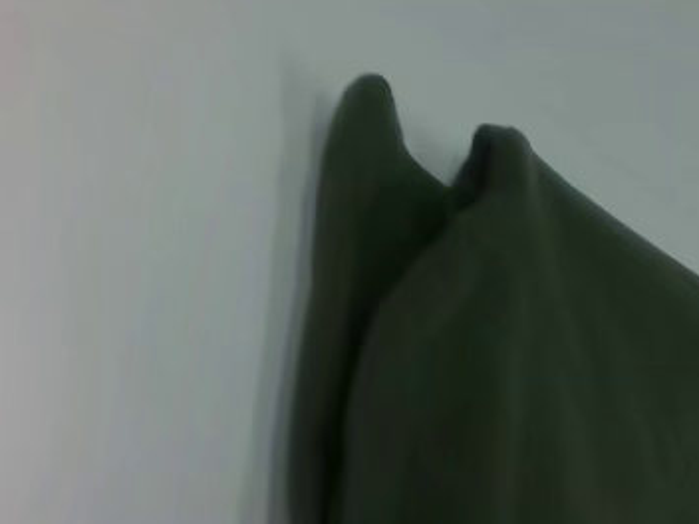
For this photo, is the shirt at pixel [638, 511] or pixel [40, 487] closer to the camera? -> Pixel [40, 487].
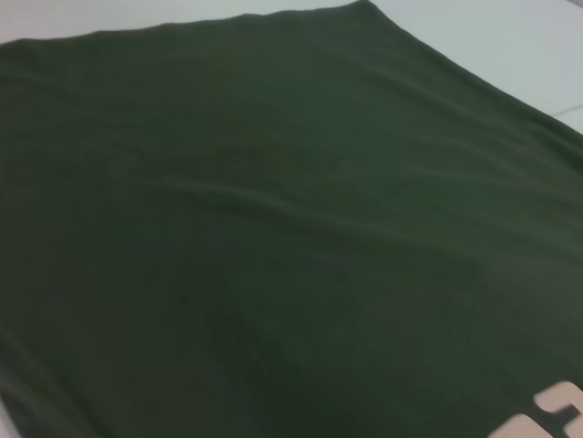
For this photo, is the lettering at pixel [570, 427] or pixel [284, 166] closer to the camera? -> The lettering at pixel [570, 427].
